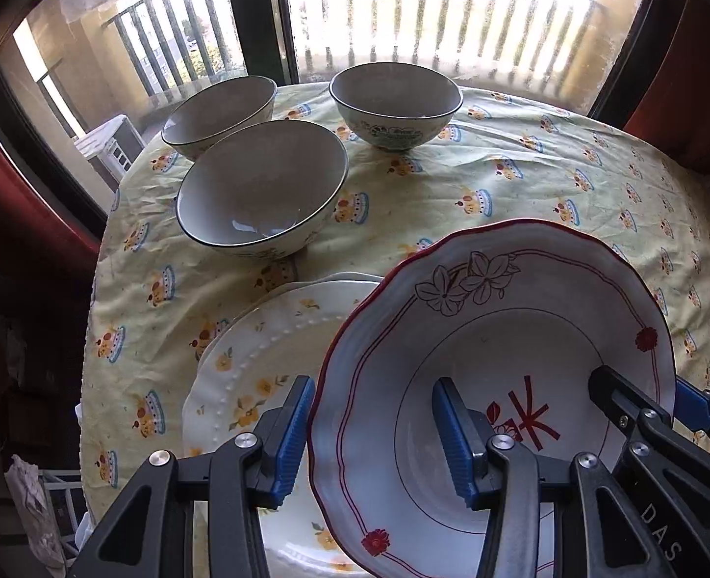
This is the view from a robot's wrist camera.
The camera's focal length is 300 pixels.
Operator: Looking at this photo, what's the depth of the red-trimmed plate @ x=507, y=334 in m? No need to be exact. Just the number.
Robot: 0.12
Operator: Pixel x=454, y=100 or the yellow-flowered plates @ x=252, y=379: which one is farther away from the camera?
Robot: pixel x=454, y=100
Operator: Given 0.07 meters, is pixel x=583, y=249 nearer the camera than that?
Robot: no
